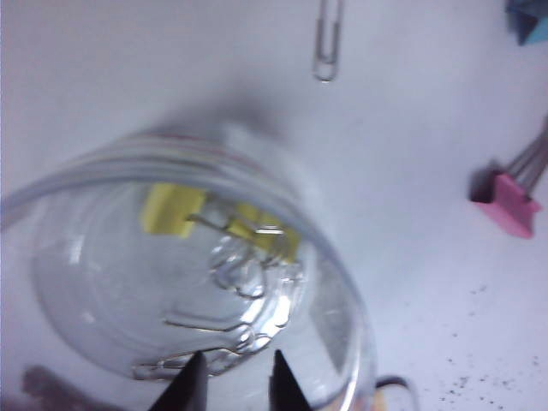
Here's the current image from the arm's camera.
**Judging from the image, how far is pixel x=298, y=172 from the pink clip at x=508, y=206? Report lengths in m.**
0.081

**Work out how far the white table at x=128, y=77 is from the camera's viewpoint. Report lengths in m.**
0.126

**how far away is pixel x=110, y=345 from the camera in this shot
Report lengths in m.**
0.147

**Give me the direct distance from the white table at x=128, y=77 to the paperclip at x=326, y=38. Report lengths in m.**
0.067

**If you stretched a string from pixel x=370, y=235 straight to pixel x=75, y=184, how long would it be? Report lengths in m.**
0.109

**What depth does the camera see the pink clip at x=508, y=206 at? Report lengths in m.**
0.149

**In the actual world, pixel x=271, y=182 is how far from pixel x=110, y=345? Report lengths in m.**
0.086

